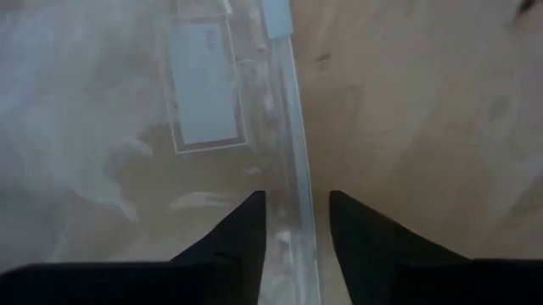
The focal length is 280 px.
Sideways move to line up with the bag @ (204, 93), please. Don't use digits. Thirty-seven millimetres to the left.
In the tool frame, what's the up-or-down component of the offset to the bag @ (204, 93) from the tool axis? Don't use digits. Forty-one millimetres up.
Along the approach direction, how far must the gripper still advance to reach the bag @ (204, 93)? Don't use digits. Twelve millimetres.
